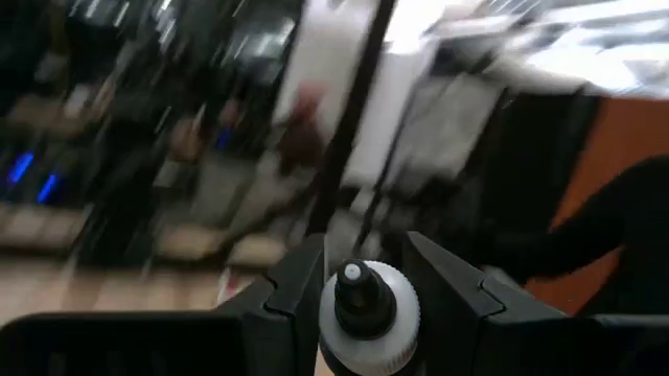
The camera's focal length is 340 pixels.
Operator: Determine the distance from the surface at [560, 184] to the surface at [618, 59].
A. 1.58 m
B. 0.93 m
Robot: A. 1.58 m
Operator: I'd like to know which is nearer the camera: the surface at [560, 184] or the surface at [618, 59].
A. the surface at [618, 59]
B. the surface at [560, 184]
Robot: B. the surface at [560, 184]
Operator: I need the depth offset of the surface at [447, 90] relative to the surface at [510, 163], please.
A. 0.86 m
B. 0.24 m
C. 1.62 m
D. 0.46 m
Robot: A. 0.86 m
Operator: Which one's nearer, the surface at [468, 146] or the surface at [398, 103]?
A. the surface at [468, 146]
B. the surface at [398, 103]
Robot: A. the surface at [468, 146]
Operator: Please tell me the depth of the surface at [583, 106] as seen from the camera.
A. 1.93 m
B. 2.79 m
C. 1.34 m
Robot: A. 1.93 m
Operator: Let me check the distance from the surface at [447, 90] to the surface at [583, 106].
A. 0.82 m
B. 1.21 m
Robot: B. 1.21 m
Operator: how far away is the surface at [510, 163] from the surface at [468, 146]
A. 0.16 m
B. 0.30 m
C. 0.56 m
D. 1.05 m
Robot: C. 0.56 m
